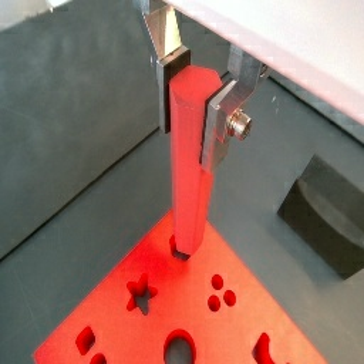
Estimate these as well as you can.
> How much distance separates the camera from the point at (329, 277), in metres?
0.328 m
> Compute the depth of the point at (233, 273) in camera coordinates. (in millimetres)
279 mm
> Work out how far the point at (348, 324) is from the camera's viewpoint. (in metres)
0.300 m
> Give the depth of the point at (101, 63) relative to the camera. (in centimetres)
38.6 cm
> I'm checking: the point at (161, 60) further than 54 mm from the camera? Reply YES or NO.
YES
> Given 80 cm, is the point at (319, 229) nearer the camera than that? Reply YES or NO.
YES
